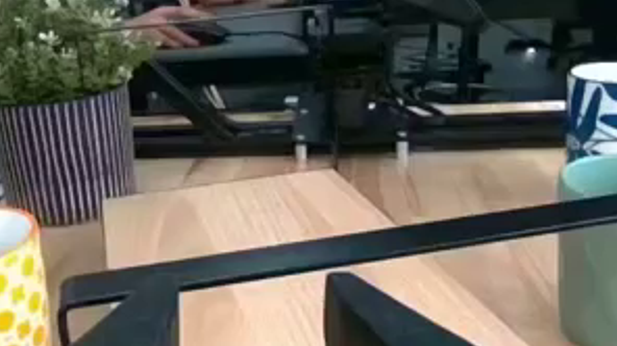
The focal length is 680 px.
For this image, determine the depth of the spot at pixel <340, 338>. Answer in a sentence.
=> It's 9.8 cm away.
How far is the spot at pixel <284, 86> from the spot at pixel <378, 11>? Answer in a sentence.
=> I'd say 36.1 cm.
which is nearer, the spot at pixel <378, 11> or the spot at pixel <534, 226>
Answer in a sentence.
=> The spot at pixel <534, 226> is nearer.
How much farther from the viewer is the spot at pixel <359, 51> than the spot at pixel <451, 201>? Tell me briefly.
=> Looks like 9.7 cm.
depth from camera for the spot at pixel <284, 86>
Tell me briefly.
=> 104.7 cm or so.
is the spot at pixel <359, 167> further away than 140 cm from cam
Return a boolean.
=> False
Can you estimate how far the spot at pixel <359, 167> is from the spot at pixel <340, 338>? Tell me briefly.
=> About 62.4 cm apart.
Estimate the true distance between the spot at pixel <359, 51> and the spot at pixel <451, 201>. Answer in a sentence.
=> My estimate is 19.5 cm.
